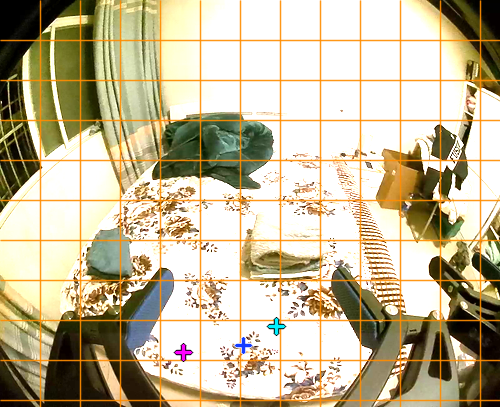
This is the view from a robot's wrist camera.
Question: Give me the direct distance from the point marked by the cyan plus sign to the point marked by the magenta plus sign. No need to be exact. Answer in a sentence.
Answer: I get 0.35 m.

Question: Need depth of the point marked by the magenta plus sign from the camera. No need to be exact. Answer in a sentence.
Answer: Its depth is about 0.52 m.

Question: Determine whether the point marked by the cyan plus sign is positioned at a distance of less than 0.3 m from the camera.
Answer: no

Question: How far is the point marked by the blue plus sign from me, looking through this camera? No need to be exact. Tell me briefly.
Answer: About 0.56 m.

